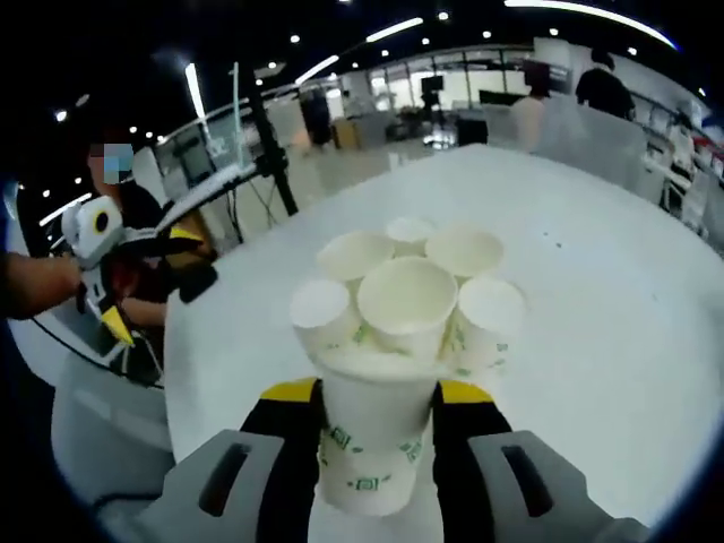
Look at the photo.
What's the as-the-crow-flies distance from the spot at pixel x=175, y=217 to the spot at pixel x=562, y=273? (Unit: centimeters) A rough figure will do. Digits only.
69
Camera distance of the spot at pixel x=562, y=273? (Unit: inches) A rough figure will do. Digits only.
10
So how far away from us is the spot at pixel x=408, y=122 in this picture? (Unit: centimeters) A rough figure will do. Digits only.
427
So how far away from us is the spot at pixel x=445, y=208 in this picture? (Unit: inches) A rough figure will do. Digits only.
17
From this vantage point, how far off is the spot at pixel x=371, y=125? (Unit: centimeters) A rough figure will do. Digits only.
427
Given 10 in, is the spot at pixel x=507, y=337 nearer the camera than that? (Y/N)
Y
